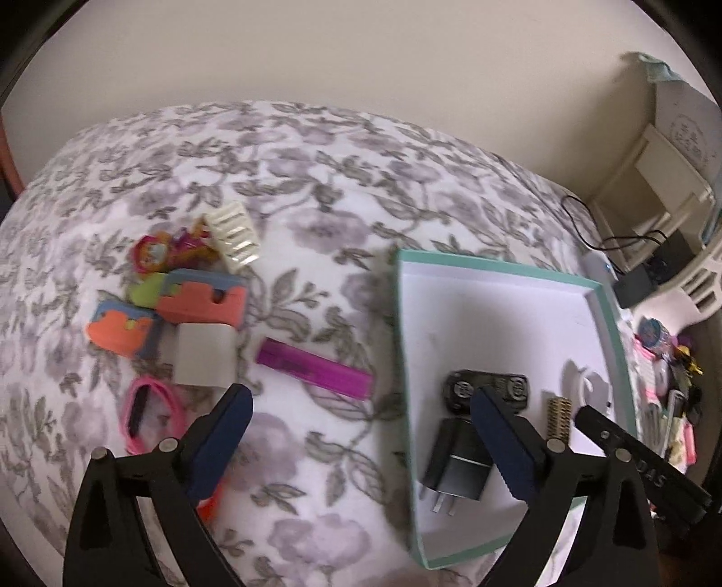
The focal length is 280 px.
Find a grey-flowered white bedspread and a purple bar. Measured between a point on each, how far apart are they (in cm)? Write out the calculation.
Grey-flowered white bedspread: pixel (337, 188), depth ≈ 27.4 cm
Purple bar: pixel (314, 370), depth ≈ 18.2 cm
Difference in the image plane ≈ 16.9 cm
Depth difference = 27.4 - 18.2 = 9.2 cm
Total distance = √(difference in the image plane² + depth difference²) = √(16.9² + 9.2²) = 19.2 cm
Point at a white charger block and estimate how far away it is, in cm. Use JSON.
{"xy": [206, 359], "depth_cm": 15.4}
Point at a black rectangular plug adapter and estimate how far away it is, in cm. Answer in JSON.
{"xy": [460, 465], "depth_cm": 14.6}
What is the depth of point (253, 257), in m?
0.20
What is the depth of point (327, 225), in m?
0.25
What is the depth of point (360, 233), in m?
0.25
